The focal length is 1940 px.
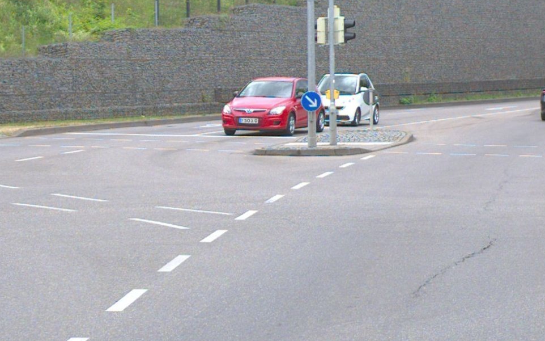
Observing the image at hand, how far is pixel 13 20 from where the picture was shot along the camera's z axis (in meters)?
57.3

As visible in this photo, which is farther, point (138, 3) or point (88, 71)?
point (138, 3)

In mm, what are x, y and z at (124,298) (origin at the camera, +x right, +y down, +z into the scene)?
(-1123, 966, 14773)

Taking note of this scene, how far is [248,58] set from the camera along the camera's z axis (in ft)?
219

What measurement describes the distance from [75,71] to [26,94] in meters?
3.07

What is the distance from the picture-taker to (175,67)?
6190cm

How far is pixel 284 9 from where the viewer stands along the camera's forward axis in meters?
70.1

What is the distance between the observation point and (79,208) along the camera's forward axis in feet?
79.6

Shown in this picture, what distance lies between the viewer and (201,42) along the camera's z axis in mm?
63751

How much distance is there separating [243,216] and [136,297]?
8417mm

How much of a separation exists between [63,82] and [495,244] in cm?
3606

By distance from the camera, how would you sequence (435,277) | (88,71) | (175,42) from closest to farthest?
(435,277) → (88,71) → (175,42)

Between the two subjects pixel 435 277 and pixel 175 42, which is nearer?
pixel 435 277

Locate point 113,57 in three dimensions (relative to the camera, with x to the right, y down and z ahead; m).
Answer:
(-4.75, -3.34, 57.93)

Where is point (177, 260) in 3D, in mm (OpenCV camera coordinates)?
(-884, 820, 17956)

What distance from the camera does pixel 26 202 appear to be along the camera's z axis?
25.2 m

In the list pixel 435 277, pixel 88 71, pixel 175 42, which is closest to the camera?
pixel 435 277

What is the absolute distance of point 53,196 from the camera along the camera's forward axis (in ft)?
86.6

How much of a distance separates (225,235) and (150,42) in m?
40.0

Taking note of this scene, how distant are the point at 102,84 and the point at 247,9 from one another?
1331 cm

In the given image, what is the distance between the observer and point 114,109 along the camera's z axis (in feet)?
187

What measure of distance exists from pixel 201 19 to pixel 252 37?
237 centimetres
